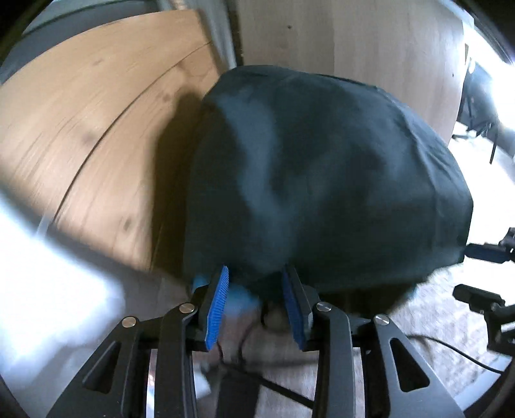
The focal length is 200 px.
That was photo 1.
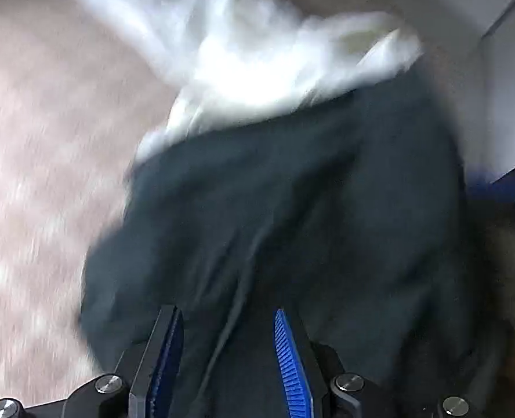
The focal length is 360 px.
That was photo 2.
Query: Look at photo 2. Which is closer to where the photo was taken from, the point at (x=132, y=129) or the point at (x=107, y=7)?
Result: The point at (x=132, y=129), it seems.
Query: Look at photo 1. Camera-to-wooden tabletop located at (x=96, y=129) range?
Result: 107 millimetres.
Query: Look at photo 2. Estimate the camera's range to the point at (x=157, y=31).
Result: The point at (x=157, y=31) sits about 366 millimetres away.
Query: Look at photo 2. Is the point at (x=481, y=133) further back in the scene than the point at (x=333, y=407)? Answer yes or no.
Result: Yes.
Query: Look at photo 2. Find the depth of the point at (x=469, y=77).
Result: I'd say 665 millimetres.
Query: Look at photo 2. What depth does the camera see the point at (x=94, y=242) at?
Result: Roughly 254 millimetres.
